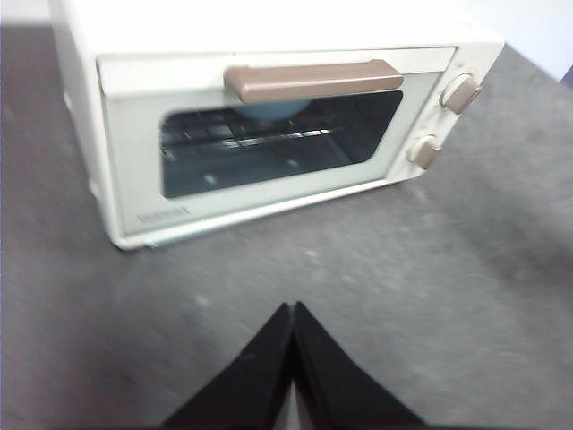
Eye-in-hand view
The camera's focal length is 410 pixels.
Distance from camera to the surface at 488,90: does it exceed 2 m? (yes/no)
No
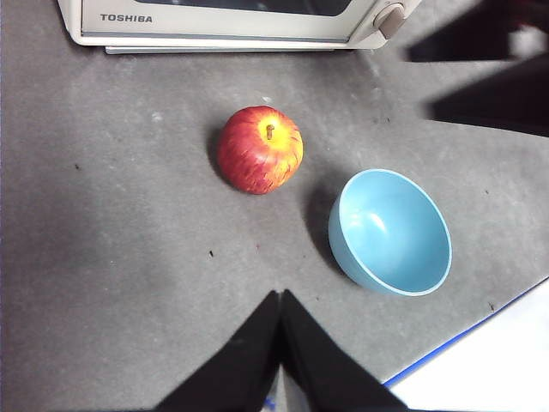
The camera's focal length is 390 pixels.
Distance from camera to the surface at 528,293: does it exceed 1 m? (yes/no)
No
